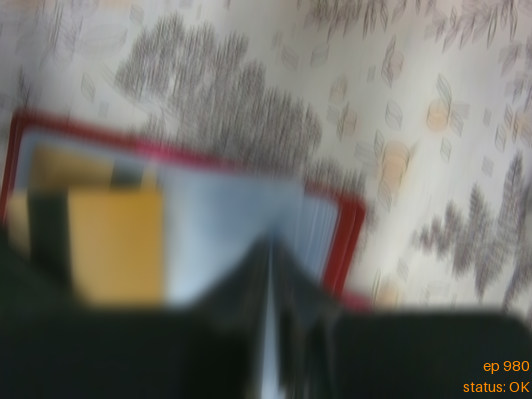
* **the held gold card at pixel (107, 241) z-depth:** 14.0cm
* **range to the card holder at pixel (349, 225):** 15.2cm
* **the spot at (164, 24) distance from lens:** 15.0cm
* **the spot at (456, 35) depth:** 13.9cm
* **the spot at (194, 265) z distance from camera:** 15.4cm
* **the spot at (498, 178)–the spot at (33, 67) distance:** 20.3cm
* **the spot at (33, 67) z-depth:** 15.8cm
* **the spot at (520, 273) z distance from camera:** 14.9cm
